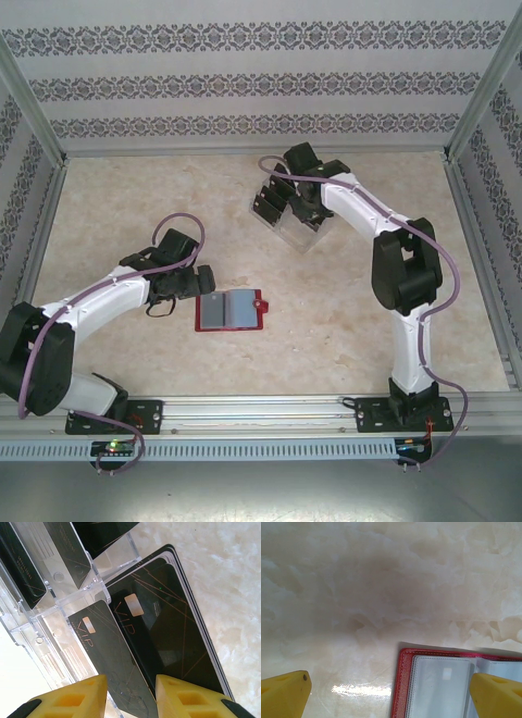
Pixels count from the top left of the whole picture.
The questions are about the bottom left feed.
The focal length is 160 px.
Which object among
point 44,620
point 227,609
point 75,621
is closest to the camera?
point 75,621

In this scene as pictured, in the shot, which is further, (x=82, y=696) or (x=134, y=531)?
(x=134, y=531)

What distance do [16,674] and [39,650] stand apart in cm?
3.2

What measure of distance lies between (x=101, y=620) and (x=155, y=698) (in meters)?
0.054

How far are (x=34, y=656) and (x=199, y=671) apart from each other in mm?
153

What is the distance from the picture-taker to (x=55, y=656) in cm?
16.2

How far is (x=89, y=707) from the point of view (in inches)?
2.41

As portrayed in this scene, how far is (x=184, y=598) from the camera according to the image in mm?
63

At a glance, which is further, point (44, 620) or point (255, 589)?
point (255, 589)

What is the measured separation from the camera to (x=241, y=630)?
0.220 m

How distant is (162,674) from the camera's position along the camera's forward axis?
8.8cm

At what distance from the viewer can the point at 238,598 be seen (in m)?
0.214

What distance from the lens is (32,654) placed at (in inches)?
6.17

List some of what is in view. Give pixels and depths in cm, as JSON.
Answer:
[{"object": "credit cards", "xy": [122, 657], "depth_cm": 9.5}]

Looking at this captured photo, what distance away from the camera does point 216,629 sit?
209 millimetres

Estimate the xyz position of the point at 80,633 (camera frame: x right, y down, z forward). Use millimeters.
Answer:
(-35, 8, 113)

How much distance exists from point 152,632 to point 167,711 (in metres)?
0.035

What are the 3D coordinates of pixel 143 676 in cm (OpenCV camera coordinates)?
(0.7, 3.1, 9.1)
